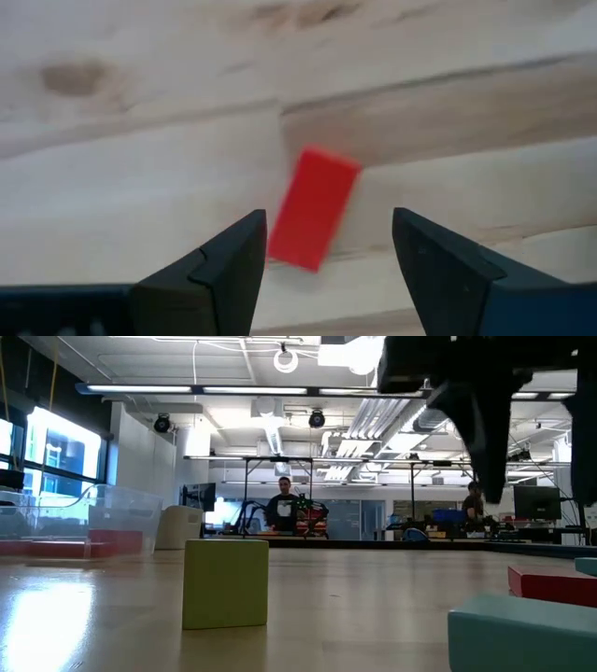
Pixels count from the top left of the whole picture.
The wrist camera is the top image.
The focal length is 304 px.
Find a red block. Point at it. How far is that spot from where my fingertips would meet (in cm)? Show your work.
Where the fingertips would meet: pixel (334, 221), depth ≈ 10.9 cm
Red block: pixel (313, 207), depth ≈ 15.0 cm
Forward = object depth - fingertip depth = 15.0 - 10.9 = 4.1 cm
Right of the fingertips ≈ -0.6 cm
Down from the fingertips ≈ 0.1 cm
Straight-line distance = sqrt(forward^2 + right^2 + down^2) = sqrt(4.1^2 + (-0.6)^2 + 0.1^2) = 4.1 cm
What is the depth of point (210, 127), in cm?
15.8
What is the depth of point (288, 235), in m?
0.153
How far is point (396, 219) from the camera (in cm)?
10.3
